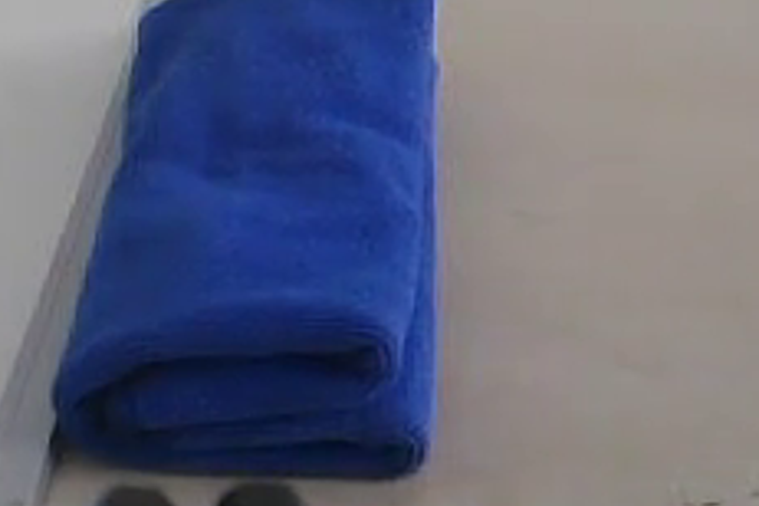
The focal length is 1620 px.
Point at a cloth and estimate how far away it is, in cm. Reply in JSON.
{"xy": [274, 218], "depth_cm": 37.4}
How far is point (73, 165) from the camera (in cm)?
44.4
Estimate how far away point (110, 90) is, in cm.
47.3
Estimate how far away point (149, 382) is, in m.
0.346
